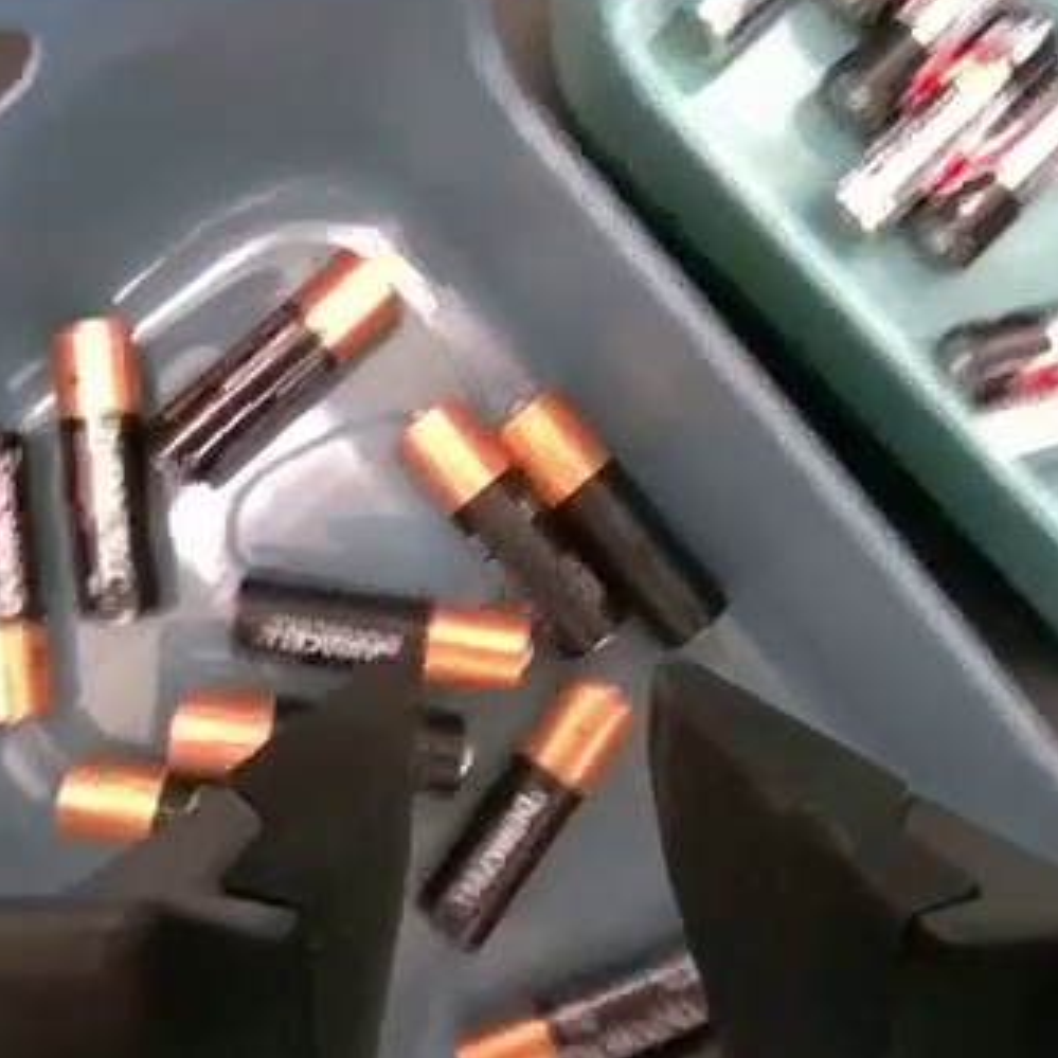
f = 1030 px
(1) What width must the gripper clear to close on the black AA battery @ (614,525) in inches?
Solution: 0.6 inches.
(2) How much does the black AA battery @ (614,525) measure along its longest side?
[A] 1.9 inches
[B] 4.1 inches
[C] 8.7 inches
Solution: A
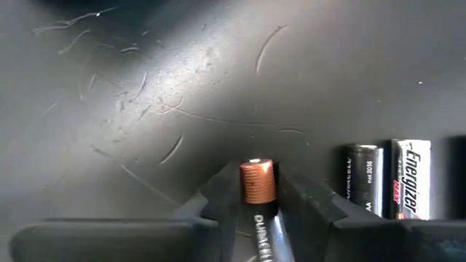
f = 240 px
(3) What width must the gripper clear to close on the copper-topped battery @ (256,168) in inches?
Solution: 0.5 inches.
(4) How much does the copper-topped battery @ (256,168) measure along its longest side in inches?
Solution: 0.7 inches.
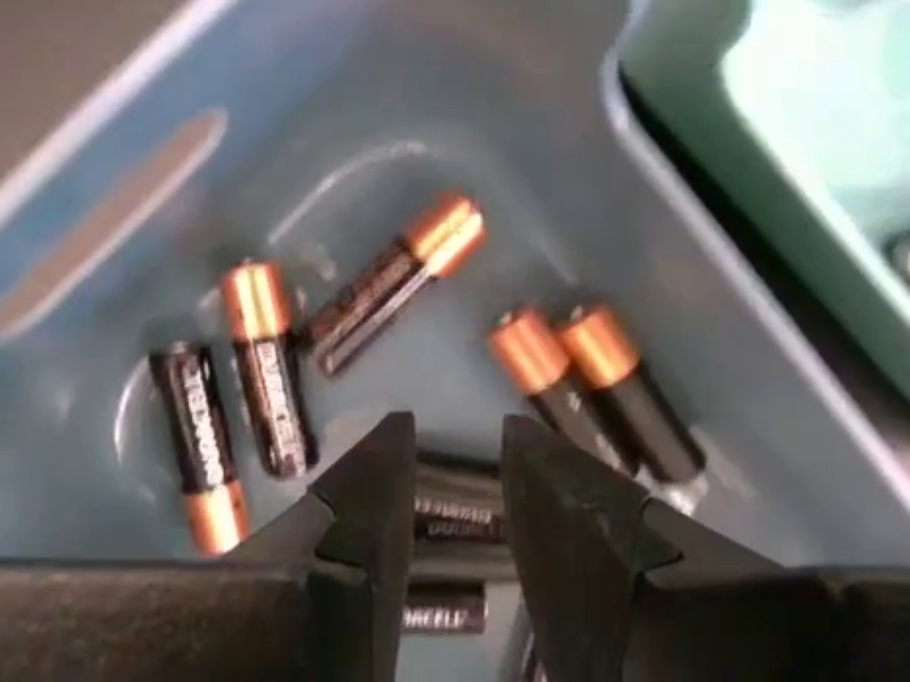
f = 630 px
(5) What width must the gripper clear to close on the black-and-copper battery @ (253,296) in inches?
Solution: 0.5 inches.
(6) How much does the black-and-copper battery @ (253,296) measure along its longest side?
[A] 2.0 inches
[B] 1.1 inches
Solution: A
